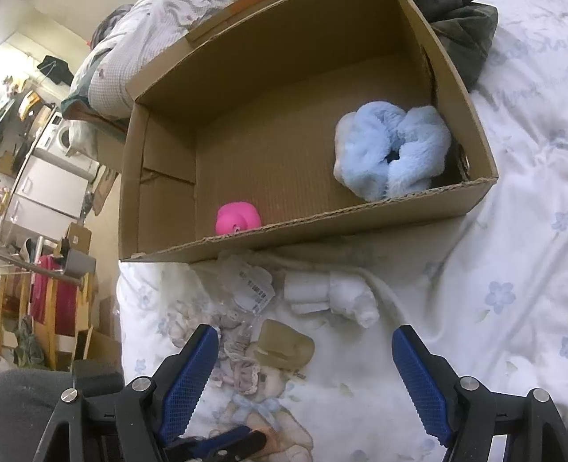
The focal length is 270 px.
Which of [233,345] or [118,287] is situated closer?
[233,345]

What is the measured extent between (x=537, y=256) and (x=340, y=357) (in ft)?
0.546

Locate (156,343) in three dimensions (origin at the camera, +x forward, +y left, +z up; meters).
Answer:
(0.290, 0.161, -0.134)

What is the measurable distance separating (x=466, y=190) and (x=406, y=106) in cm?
14.1

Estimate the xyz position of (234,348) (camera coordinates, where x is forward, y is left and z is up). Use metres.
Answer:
(0.225, 0.046, -0.103)

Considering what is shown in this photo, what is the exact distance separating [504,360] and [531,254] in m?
0.077

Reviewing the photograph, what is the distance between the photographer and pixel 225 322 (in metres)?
0.231

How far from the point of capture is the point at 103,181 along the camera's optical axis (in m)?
2.108

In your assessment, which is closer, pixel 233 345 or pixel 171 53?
pixel 233 345

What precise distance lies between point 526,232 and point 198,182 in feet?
1.113

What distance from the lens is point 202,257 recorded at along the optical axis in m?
0.259

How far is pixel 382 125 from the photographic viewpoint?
0.174m

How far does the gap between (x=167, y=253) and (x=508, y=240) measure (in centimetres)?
25.7

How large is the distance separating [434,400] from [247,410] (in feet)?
0.630

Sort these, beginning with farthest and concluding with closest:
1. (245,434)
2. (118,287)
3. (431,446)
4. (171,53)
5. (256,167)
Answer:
(118,287), (171,53), (256,167), (245,434), (431,446)

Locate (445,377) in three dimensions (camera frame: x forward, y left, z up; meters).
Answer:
(0.066, -0.051, -0.046)

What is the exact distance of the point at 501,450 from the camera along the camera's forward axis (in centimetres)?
8.9

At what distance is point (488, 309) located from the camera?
0.450 feet

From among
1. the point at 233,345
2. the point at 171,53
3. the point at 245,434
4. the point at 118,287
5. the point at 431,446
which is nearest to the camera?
the point at 431,446

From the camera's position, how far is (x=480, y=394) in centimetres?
5.4

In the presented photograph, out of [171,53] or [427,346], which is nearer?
[427,346]

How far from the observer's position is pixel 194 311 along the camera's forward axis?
234 millimetres

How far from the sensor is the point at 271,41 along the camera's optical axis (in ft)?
0.680
